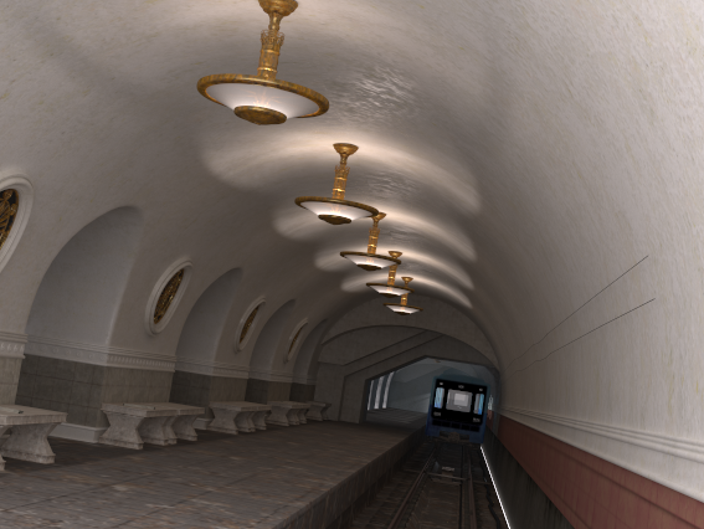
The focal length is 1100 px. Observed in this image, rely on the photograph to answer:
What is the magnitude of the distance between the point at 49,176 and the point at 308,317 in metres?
17.6

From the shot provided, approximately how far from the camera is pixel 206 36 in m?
9.13

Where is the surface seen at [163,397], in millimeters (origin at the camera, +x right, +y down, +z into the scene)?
(-2888, 2042, 16691)

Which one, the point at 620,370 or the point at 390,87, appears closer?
the point at 620,370

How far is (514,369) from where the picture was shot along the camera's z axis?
23245mm

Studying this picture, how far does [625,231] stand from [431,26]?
2.06 meters

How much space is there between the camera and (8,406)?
10.6 m

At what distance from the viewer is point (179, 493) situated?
32.9ft

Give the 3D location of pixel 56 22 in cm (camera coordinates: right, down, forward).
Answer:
(-217, -177, 799)

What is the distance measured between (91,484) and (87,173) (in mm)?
3096

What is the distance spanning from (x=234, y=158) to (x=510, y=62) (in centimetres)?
641

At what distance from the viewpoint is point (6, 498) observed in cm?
810

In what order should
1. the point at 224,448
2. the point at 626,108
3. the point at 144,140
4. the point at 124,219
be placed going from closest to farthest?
the point at 626,108
the point at 144,140
the point at 124,219
the point at 224,448

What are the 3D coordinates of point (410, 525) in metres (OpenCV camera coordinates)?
(1.00, 4.52, 19.05)

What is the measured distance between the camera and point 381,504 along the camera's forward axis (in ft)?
70.3

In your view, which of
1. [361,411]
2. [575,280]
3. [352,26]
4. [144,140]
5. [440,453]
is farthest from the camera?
[440,453]

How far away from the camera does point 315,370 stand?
33.3 meters

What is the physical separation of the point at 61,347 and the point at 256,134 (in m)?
3.94

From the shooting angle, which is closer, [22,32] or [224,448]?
[22,32]

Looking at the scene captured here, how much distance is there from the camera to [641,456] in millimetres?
6607

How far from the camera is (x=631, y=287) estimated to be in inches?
275

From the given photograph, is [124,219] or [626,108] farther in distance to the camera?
[124,219]

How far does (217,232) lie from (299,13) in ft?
24.8
